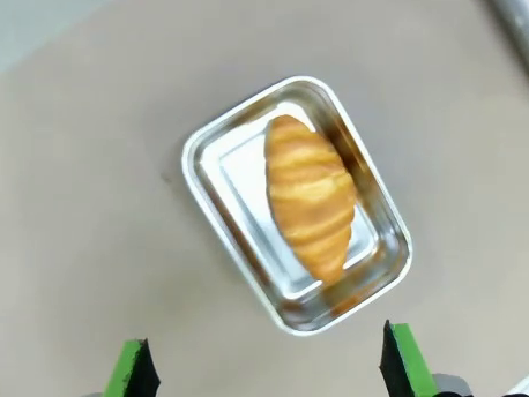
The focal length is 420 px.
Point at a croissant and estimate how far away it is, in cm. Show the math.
Pixel: (311, 192)
Opposite edges: (273, 120), (344, 261)
Apparent span = √((344 - 273)² + (261 - 120)²) = 158 px
Real span ≈ 13.2 cm
Depth = focal length × real span / apparent span = 420 × 13.2 / 158 = 35.1 cm
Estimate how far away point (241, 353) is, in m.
0.384
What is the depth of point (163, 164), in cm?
35.1
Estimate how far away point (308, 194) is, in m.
0.324
